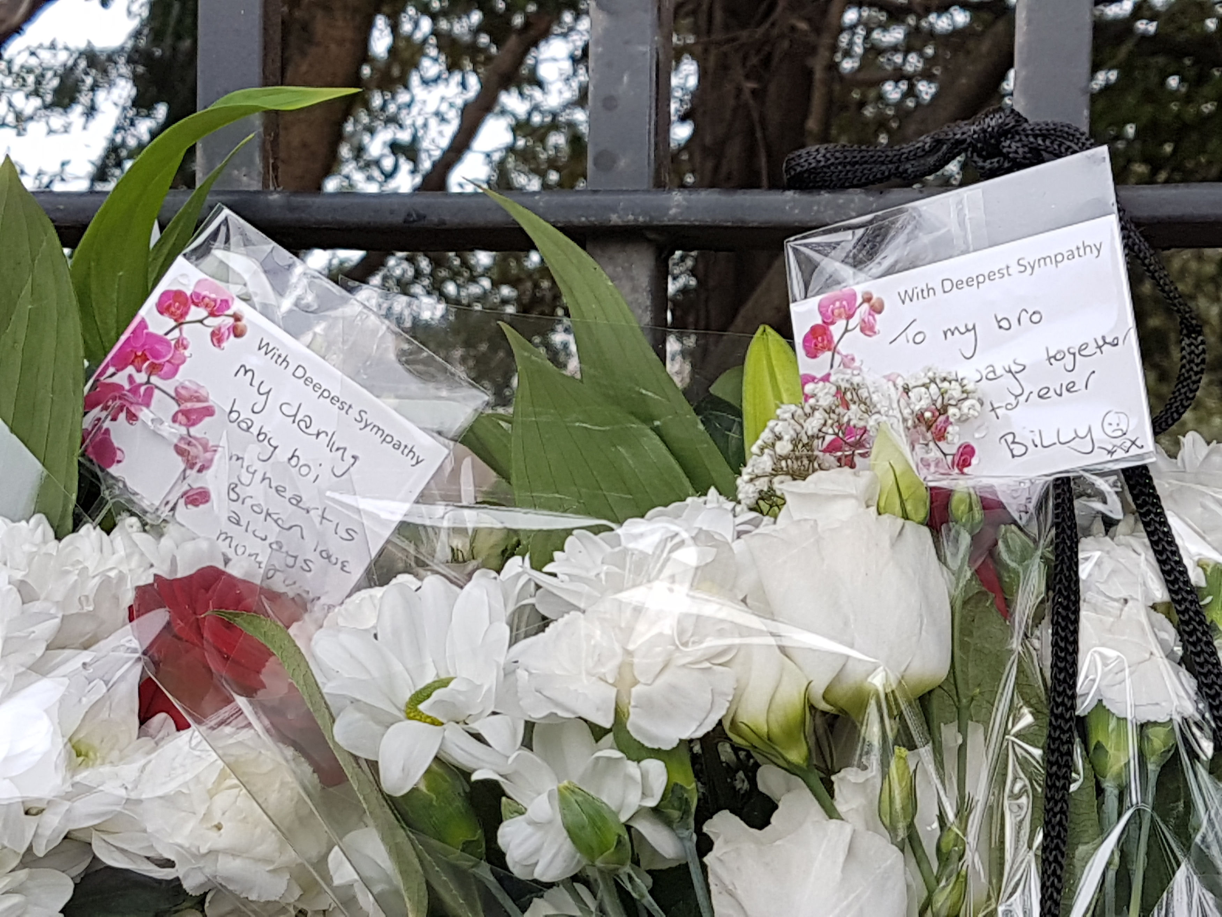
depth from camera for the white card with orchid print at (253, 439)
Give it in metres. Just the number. 0.466
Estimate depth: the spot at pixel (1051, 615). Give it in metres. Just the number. 0.414
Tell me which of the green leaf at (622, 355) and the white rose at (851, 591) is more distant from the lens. green leaf
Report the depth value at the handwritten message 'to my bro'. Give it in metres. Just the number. 0.456
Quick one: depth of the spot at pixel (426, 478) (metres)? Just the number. 0.458
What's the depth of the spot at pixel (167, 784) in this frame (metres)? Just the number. 0.405
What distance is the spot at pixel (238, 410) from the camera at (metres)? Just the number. 0.475
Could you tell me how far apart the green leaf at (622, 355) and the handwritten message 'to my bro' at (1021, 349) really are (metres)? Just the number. 0.113
